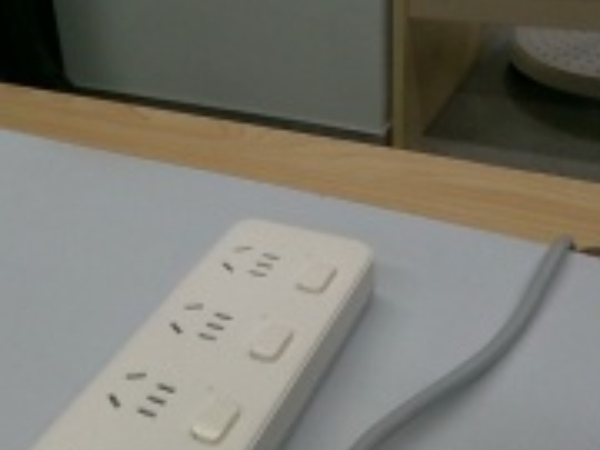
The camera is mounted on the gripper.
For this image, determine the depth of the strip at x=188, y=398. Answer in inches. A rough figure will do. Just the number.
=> 10
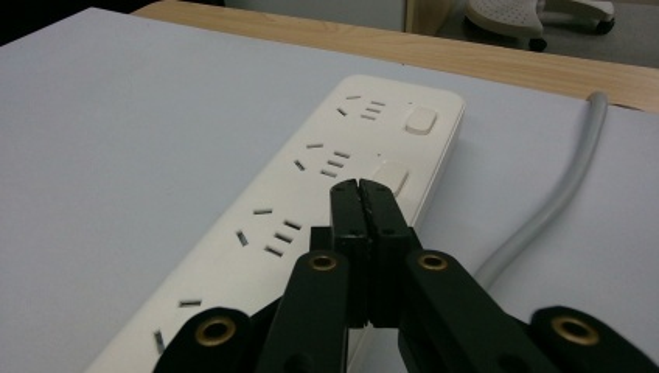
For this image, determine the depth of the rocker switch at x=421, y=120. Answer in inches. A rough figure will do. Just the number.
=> 6
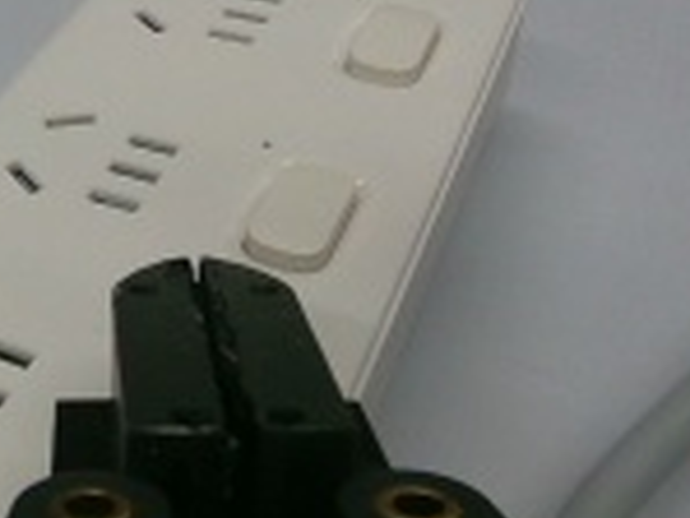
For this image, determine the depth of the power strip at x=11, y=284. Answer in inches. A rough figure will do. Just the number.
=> 5
